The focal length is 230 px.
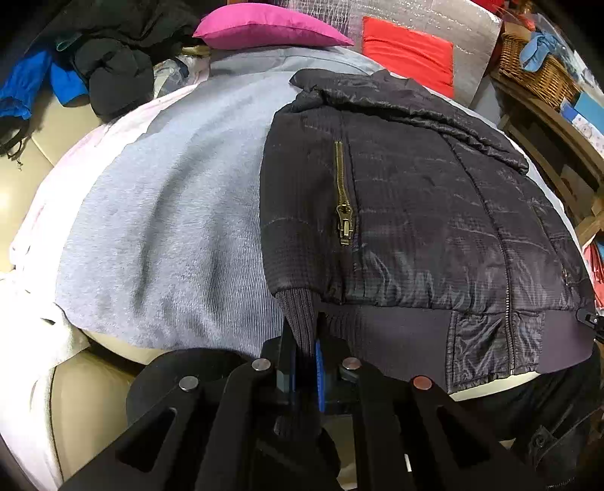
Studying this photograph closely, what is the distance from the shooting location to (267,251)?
12.5 cm

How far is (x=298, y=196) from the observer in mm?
148

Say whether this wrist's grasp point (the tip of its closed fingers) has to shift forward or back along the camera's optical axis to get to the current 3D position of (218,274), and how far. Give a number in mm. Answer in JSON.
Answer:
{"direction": "forward", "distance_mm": 24}

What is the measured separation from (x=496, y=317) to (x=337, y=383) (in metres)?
0.153

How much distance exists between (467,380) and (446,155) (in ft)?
0.840

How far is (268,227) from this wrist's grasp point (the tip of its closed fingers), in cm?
5.7

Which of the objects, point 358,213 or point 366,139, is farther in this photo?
point 366,139

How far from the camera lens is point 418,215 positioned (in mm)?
168

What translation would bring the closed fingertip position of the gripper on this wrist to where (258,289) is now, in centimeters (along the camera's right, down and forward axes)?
(-2.8, -1.6, 1.8)

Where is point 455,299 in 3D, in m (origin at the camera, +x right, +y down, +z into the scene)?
(0.106, 0.027, 0.133)

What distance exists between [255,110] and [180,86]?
325 mm

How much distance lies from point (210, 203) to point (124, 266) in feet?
0.315

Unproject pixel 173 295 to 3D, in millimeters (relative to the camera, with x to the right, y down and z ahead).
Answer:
(-93, 25, 148)

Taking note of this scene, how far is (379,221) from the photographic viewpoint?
0.160 metres

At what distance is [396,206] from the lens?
172 mm

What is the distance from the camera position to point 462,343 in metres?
0.123

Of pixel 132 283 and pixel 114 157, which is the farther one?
pixel 114 157

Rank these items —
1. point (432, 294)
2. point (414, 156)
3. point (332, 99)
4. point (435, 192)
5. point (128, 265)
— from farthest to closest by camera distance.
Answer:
point (332, 99), point (414, 156), point (435, 192), point (128, 265), point (432, 294)

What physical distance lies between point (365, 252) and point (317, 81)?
0.308 meters

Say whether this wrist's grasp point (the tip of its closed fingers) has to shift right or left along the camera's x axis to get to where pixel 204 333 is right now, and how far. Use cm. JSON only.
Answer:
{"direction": "left", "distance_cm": 6.3}

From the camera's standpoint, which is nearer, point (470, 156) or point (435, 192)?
point (435, 192)

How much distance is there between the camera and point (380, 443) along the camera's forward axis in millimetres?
42

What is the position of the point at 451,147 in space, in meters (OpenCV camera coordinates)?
(0.209, -0.157, 0.244)

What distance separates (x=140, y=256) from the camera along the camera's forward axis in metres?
0.160

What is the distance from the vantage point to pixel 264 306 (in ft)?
0.466

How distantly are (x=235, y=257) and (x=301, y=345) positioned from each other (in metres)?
0.088

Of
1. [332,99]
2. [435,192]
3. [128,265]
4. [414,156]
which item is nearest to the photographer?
[128,265]
